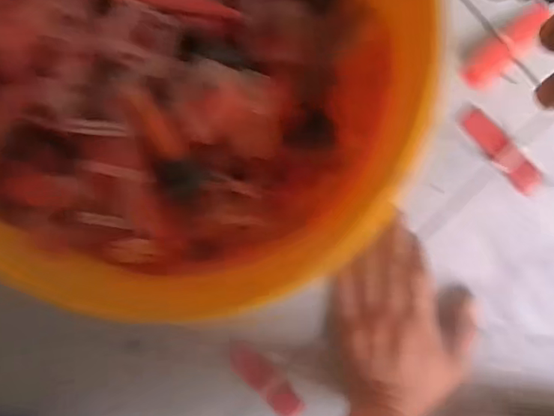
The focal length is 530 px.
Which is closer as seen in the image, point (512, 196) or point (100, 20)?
point (100, 20)

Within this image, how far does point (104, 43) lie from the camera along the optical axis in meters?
0.289

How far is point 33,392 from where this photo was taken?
0.915m

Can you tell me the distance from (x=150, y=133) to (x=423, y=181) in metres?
0.254

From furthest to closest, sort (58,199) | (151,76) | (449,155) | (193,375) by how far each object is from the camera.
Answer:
(193,375), (449,155), (151,76), (58,199)

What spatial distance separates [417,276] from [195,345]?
0.215 meters

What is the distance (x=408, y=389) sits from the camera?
414mm

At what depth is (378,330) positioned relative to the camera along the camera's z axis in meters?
0.429

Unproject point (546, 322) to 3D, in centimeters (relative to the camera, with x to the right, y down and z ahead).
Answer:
(25.0, 10.6, 47.4)

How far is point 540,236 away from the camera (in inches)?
18.15

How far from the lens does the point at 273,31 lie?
0.992ft

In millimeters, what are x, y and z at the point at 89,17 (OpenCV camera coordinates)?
(-95, -96, 286)

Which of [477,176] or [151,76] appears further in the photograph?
[477,176]

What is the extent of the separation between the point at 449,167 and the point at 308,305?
0.169 m

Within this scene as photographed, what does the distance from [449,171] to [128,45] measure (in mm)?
280

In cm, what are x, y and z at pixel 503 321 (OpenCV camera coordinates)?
(21.1, 10.6, 47.8)

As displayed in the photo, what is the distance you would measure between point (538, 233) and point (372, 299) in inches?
6.45

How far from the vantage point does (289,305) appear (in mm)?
453

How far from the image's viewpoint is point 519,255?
468 millimetres

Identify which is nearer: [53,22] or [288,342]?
[53,22]

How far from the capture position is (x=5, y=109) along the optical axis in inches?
11.24

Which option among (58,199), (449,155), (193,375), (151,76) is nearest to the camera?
(58,199)

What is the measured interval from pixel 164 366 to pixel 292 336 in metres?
0.126
